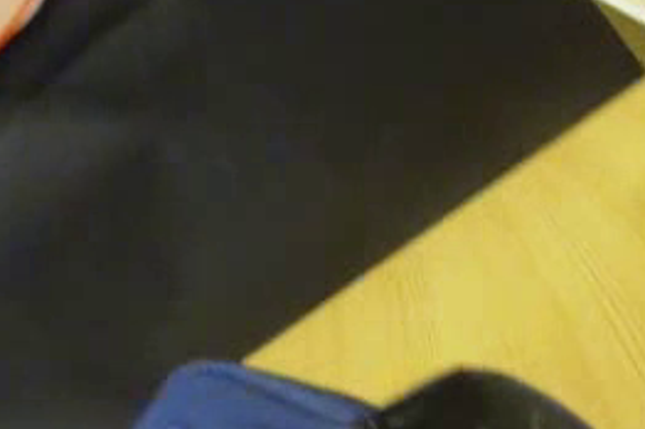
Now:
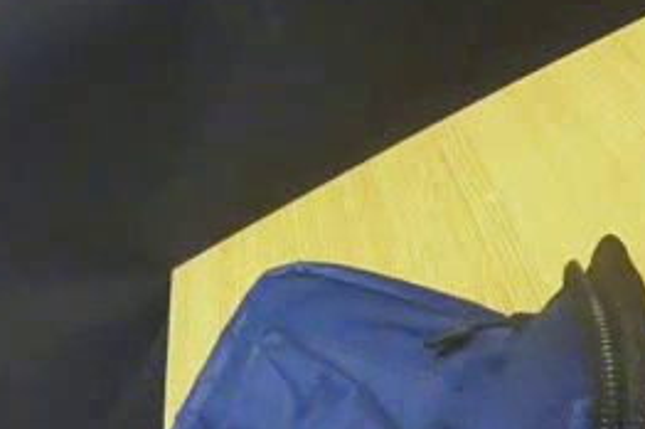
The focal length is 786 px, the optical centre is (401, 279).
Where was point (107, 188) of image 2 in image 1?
[104, 322]
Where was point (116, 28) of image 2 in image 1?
[89, 177]
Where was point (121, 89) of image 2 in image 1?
[102, 232]
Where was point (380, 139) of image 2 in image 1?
[344, 267]
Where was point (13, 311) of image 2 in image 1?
out of view
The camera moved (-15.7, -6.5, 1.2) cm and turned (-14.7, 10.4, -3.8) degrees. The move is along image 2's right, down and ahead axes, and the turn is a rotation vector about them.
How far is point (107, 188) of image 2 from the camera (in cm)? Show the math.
Same point in image 1: (104, 322)
Lens distortion: too large to triangulate
Depth by eye ≈ 62.6 cm
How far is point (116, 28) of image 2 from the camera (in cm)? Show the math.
Same point in image 1: (89, 177)
Lens distortion: too large to triangulate
Depth by eye ≈ 51.7 cm
